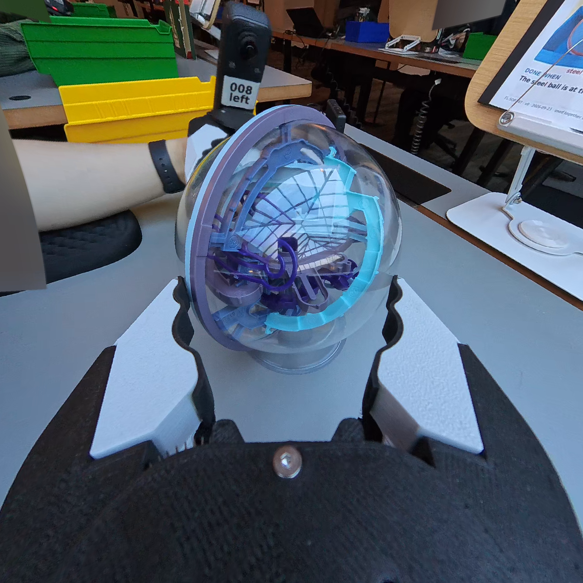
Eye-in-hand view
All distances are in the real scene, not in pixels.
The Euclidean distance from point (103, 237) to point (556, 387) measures 51 cm.
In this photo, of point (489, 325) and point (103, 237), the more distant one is point (103, 237).
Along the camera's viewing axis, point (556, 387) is 22 cm out.
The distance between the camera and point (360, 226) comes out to 13 cm.
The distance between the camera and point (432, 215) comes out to 40 cm.
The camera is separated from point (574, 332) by 26 cm.
